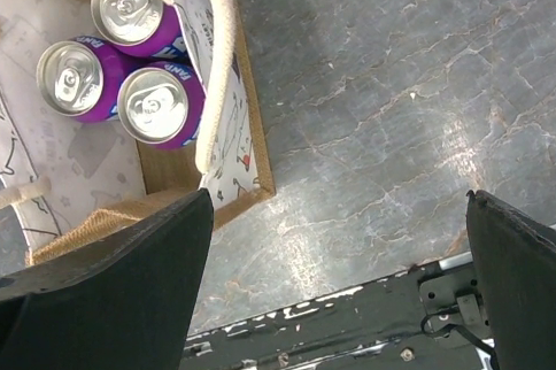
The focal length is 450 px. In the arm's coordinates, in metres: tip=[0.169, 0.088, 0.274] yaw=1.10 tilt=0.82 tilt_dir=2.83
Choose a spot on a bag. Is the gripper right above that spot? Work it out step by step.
Bag: pixel (79, 180)
Where the gripper would land: (386, 151)
Error right in the picture ≈ -0.241 m
Error up in the picture ≈ -0.021 m
Picture right, in the arm's axes = (cos(yaw), sin(yaw)) = (cos(1.10), sin(1.10)) = (0.454, 0.891)
Picture up, in the arm's axes = (-sin(yaw), cos(yaw)) = (-0.891, 0.454)
Move = error right × picture right + error up × picture up = -0.241 × (0.454, 0.891) + (-0.021) × (-0.891, 0.454) = (-0.091, -0.224) m
Target = tip + move = (0.169, 0.088) + (-0.091, -0.224) = (0.078, -0.136) m
Length of the move = √((-0.091)² + (-0.224)²) = 0.242 m
Lined up (within 0.02 m)? 0.242 ≥ 0.02, so no
